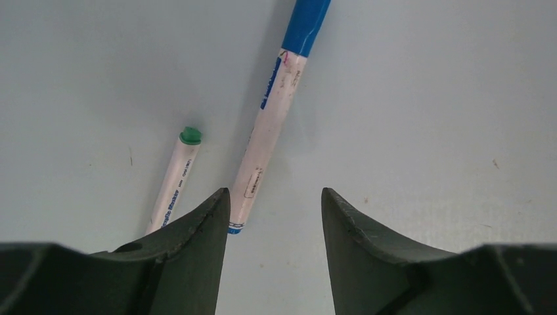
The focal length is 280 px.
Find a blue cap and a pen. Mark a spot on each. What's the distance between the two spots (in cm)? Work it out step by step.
Blue cap: pixel (304, 23), depth: about 13.5 cm
Pen: pixel (277, 106), depth: about 14.8 cm
Gap across the image: about 4.0 cm
Depth gap = 14.8 - 13.5 = 1.3 cm
Straight-line distance = sqrt(gap across the image^2 + depth gap^2) = sqrt(4.0^2 + 1.3^2) = 4.2 cm
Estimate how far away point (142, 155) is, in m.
0.179
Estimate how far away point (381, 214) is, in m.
0.178
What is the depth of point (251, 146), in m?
0.158
